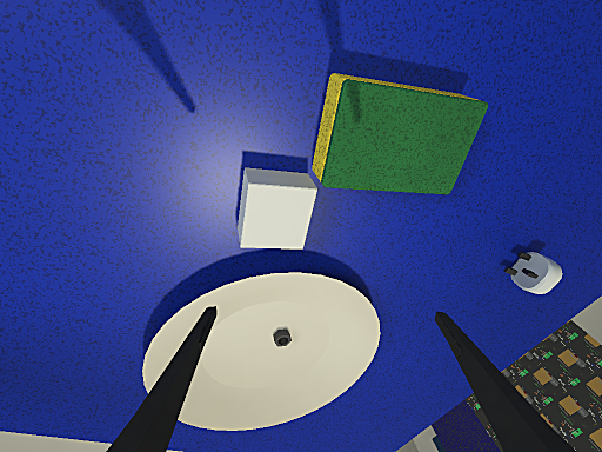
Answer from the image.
| the plate at pixel (252, 358) range from camera (m) | 0.353 |
| the spot at (20, 398) or the block at pixel (275, 208) nearer camera | block at pixel (275, 208) |
| point-to-point distance the spot at (488, 293)–the sponge at pixel (393, 135) (m) | 0.282 |
| the nut at pixel (282, 338) to the plate at pixel (252, 358) dist (m) | 0.041 |
| the plug at pixel (535, 272) depth (m) | 0.358 |
| Euclidean the spot at (18, 115)–the plug at pixel (535, 272) (m) | 0.466 |
| sensor-to-sponge at pixel (393, 135) distance (m) | 0.223 |
